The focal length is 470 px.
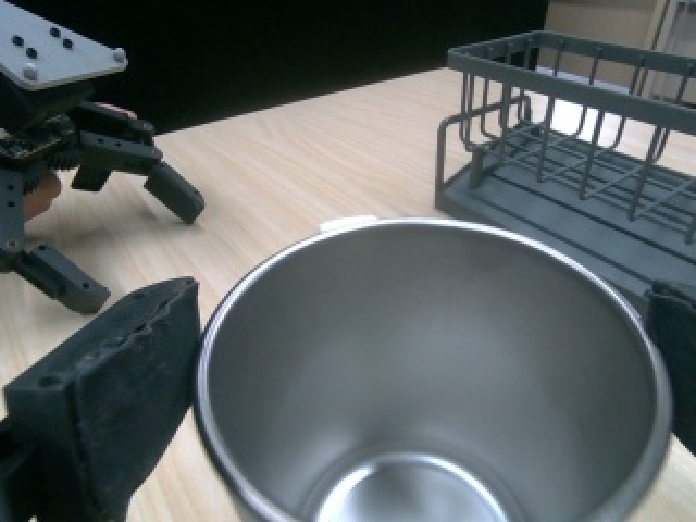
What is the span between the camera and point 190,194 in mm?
318

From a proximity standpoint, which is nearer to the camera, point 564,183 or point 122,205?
point 564,183

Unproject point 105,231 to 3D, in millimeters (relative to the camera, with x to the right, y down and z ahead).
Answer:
(-164, -20, 328)

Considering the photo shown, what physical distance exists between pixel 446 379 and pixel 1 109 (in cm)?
24.8

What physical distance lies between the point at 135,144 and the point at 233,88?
672mm

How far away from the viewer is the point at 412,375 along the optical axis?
11.9 centimetres

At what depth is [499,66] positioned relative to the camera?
0.24 metres

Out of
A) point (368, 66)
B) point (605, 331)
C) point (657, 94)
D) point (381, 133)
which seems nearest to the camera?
point (605, 331)

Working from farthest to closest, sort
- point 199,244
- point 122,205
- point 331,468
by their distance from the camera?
point 122,205
point 199,244
point 331,468

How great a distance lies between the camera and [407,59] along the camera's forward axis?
1.15 metres

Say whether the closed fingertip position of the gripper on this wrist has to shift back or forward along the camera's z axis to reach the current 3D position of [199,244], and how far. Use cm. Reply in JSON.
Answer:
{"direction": "forward", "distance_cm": 19.7}

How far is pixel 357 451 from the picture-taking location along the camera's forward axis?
11.7 cm

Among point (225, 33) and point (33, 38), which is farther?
point (225, 33)

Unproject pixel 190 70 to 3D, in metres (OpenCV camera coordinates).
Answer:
(-0.281, -0.341, 0.859)

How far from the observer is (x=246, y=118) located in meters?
0.50

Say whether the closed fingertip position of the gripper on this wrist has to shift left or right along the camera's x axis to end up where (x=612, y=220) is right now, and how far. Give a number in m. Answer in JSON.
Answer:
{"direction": "right", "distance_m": 0.134}

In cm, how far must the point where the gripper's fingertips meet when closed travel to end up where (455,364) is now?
2.2

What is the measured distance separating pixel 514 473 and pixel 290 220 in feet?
0.82

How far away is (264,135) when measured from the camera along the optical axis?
459 millimetres

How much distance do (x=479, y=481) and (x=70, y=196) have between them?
0.37 m

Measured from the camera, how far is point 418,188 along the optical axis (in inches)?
14.02

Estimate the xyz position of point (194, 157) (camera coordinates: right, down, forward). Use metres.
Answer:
(-0.135, -0.091, 0.424)

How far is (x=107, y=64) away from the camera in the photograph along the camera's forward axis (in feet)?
0.81

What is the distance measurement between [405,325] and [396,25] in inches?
44.39

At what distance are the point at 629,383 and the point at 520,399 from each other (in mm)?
26

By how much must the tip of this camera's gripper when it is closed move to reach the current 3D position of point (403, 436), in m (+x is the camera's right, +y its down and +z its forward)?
(-0.001, 0.038, 0.008)

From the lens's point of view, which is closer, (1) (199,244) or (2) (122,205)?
(1) (199,244)
